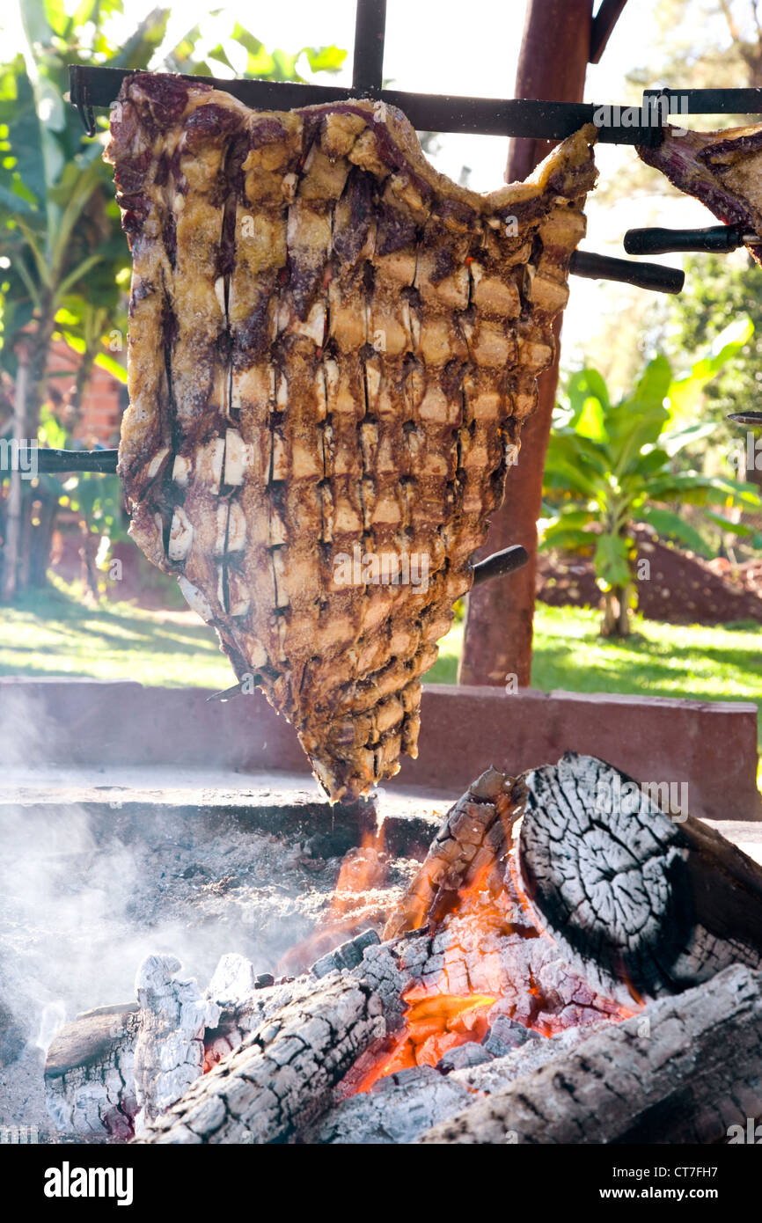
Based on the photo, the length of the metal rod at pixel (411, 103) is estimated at two feet.
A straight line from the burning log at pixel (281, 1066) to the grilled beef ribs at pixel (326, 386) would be two feet long.
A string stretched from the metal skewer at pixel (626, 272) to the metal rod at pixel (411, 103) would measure one foot.
